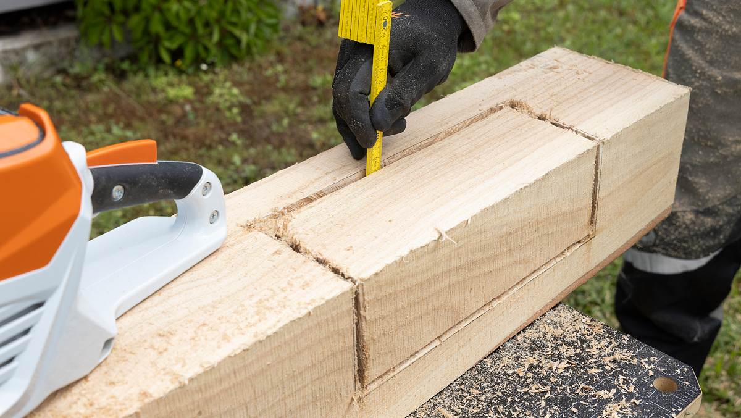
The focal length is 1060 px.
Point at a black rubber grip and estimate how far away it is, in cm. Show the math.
Location: (142, 183)
Edge pixels: (93, 191), (201, 174)
Apparent size = √((201 − 93)² + (191 − 174)²) = 109 px
Real size ≈ 11.5 cm
Depth = focal length × real size ÷ apparent size = 1060 × 11.5 ÷ 109 = 111.8 cm
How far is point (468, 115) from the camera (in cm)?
157.5
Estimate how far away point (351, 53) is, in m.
1.419
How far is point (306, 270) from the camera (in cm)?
121.6
